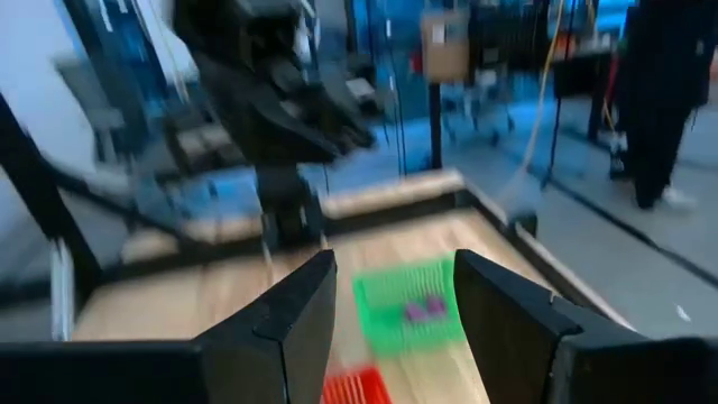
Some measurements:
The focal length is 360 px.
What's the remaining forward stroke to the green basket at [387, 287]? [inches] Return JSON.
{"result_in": 14.0}
